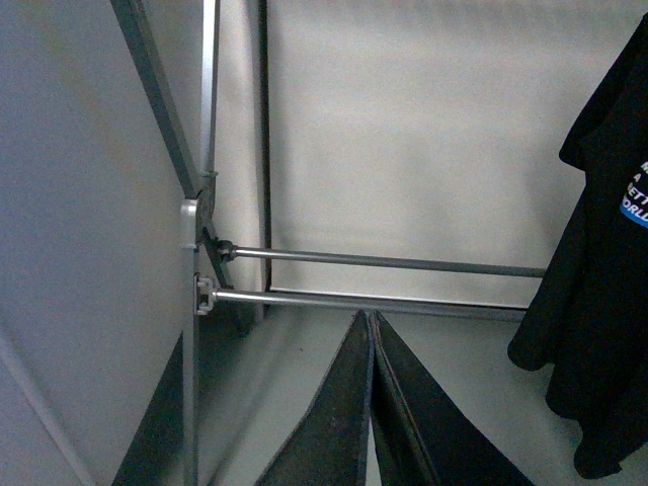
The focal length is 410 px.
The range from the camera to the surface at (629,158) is 61.4 centimetres.
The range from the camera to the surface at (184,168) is 73.6 centimetres.
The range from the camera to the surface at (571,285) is 74.7 centimetres.
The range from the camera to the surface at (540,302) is 80.2 centimetres.
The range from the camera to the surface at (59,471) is 75.1 centimetres.
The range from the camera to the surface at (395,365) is 7.9 centimetres.
